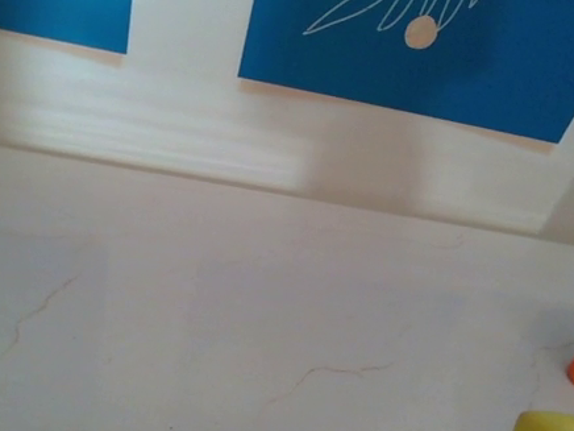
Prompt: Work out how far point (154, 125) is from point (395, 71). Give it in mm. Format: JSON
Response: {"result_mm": 286}

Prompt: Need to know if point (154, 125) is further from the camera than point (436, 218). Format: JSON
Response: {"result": false}

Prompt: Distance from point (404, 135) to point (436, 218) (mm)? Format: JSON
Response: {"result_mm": 135}

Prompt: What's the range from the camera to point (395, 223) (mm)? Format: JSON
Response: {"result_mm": 664}

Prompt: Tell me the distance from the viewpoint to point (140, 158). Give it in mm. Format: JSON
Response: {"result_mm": 624}

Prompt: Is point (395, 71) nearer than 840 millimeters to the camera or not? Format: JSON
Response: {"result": true}

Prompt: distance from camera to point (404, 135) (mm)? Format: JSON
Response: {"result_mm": 658}

